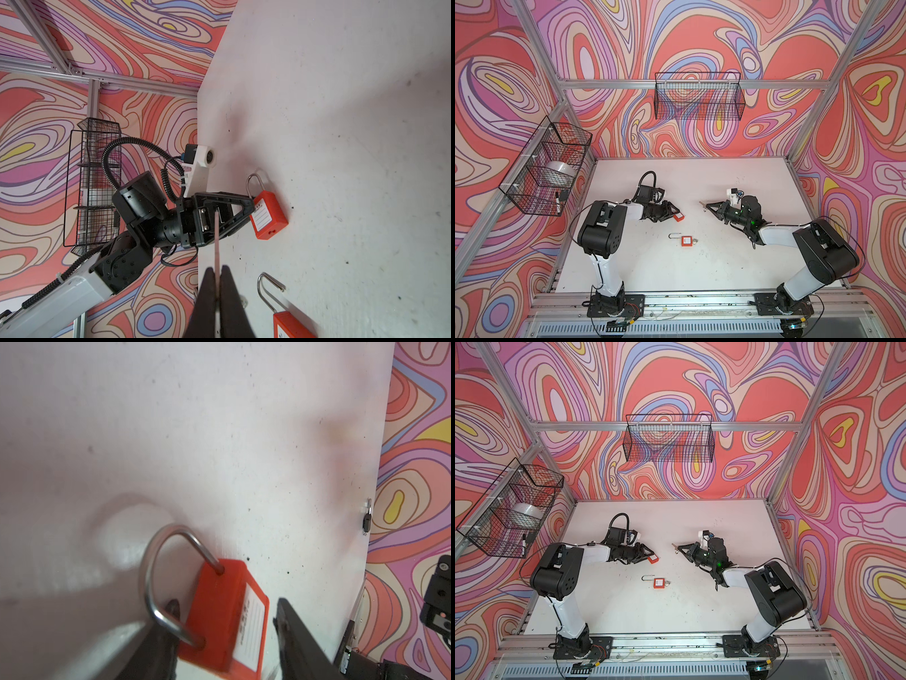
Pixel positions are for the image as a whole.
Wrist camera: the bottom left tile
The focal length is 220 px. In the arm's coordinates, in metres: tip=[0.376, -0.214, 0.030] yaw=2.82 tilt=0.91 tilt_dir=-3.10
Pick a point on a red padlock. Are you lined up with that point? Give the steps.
Red padlock: pixel (224, 618)
Spot straight below the gripper: (225, 615)
Offset right in the image ≈ -0.002 m
Offset up in the image ≈ 0.000 m
Image right, in the arm's axes = (cos(yaw), sin(yaw)) = (cos(2.82), sin(2.82)) = (-0.949, 0.316)
Image up, in the arm's axes = (-sin(yaw), cos(yaw)) = (-0.316, -0.949)
Move = offset right * image right + offset up * image up = -0.002 * (-0.949, 0.316) + 0.000 * (-0.316, -0.949) = (0.002, -0.001) m
Target = tip + move = (0.376, -0.214) + (0.002, -0.001) = (0.378, -0.215) m
Distance to move = sqrt(0.002^2 + (-0.001)^2) = 0.002 m
Lined up (within 0.02 m)? 0.002 < 0.02, so yes
